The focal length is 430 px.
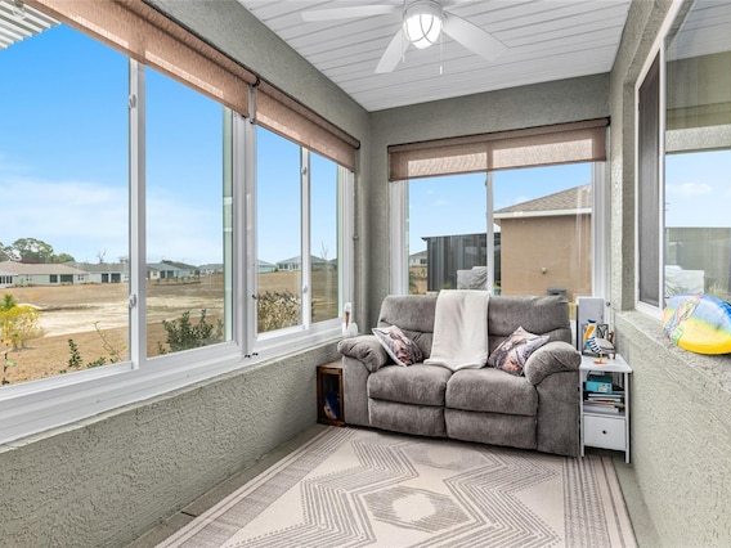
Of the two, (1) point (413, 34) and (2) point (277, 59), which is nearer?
(1) point (413, 34)

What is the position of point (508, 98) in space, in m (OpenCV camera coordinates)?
(1.27, -1.56, 3.82)

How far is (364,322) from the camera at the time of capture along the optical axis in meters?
4.28

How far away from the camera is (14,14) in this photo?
1613 mm

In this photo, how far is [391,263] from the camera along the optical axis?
4330 millimetres

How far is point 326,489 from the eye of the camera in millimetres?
2322

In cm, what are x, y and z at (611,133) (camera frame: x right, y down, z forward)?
(196, -112, 341)

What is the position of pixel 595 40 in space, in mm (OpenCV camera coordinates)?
(1607, -1633, 3004)

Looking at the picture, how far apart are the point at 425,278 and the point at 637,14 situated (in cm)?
258

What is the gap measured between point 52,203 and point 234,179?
1.05 metres

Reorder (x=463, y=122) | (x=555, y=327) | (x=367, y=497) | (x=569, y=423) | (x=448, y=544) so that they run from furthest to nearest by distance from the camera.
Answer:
(x=463, y=122)
(x=555, y=327)
(x=569, y=423)
(x=367, y=497)
(x=448, y=544)

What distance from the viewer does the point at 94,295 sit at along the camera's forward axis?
1.90 metres

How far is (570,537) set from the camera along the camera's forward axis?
189 cm

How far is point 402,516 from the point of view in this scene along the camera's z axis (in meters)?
2.06

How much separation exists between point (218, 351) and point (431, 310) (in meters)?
1.80

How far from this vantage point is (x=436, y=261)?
4230 millimetres

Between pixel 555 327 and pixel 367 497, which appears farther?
pixel 555 327

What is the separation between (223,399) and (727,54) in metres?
2.63

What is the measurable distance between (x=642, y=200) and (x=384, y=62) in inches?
71.9

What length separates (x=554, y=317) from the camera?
3.26 meters

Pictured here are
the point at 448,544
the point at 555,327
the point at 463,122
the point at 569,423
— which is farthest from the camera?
the point at 463,122

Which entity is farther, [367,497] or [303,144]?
[303,144]

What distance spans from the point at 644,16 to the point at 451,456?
2.72 m
